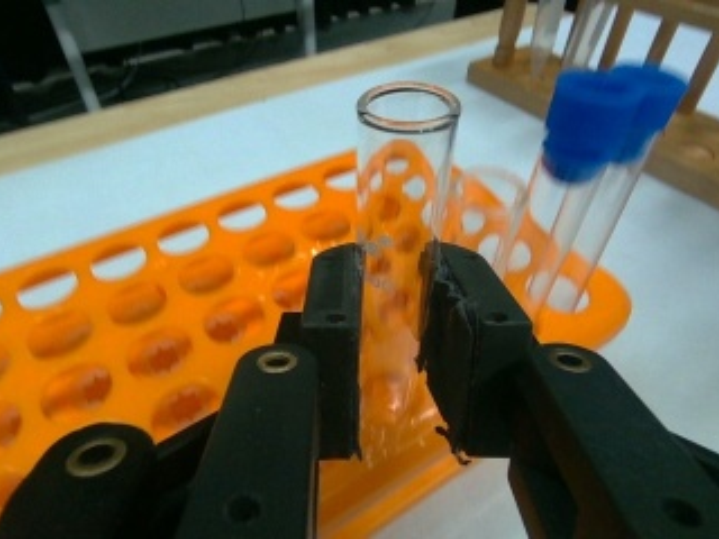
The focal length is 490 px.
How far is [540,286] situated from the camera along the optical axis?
130 millimetres

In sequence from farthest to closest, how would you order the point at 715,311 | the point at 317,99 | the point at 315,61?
the point at 315,61 > the point at 317,99 > the point at 715,311

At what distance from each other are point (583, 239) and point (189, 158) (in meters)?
0.238

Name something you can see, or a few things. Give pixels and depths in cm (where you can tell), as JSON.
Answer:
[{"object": "orange rack", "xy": [73, 360], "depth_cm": 13.3}, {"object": "clear uncapped tube", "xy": [403, 241]}]

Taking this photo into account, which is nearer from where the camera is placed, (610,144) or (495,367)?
(495,367)

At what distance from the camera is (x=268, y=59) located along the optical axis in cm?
193.6

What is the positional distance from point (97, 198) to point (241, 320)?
0.171 meters

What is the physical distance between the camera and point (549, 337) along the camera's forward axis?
0.140 meters

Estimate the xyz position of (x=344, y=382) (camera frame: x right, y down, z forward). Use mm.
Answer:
(-2, 18, 78)

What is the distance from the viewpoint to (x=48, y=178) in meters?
0.280

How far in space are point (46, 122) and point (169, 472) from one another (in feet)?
6.122

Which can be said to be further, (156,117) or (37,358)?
(156,117)

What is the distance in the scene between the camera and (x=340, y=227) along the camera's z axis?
0.176 meters

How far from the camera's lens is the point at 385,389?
9.3 cm

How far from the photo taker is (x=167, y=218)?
0.176m

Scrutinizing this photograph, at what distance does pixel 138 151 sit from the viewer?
301 millimetres

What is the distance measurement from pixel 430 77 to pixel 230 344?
309 mm

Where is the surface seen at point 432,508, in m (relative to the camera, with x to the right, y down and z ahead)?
(0.023, 0.075, 0.152)
